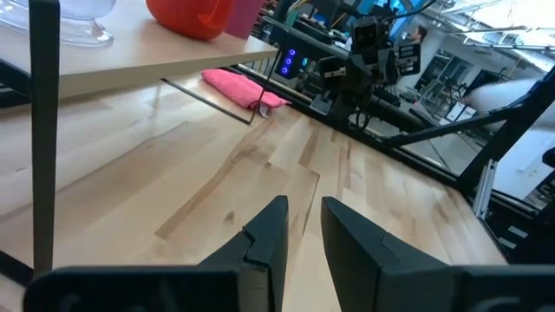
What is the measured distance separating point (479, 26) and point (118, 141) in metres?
4.92

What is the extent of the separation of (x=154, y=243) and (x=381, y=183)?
52.5 cm

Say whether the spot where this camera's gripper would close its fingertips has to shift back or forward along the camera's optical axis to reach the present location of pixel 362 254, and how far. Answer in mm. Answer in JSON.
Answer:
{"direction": "back", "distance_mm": 44}

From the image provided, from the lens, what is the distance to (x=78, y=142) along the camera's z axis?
35.7 cm

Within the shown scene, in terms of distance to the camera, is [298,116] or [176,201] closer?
[176,201]

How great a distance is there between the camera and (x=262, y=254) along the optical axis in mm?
62

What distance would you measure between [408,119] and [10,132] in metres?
1.10

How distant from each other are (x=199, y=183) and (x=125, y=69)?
9.25 inches

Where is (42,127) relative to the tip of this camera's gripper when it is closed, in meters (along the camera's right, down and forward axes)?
(-0.126, -0.035, 0.026)

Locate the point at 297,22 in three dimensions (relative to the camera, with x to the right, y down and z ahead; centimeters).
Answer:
(7.8, -62.7, 127.5)

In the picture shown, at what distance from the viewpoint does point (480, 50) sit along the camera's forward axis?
153.88 inches

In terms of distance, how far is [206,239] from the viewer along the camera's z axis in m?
0.32

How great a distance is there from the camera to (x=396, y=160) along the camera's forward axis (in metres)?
0.83

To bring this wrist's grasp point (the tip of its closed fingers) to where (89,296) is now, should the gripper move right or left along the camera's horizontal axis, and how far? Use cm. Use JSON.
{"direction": "left", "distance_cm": 3.5}

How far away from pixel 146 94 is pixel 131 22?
299mm

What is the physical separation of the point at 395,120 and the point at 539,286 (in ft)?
3.77

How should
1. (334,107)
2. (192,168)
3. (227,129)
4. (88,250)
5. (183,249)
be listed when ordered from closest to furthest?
(88,250) → (183,249) → (192,168) → (227,129) → (334,107)

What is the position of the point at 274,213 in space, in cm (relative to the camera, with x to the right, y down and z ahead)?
(-0.2, 1.7, 8.9)

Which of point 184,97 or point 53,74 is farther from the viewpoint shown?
point 184,97

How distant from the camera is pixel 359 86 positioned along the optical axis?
27.88 inches

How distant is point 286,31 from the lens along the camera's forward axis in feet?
3.91

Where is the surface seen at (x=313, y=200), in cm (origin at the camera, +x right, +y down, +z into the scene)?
(5.8, 7.1, 48.2)

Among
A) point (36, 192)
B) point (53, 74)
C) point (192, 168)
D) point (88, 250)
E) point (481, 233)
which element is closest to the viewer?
point (53, 74)

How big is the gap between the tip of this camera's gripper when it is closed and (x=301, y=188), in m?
0.39

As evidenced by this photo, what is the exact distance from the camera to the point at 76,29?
0.560 ft

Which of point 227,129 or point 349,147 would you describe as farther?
point 349,147

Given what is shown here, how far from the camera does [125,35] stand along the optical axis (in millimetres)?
228
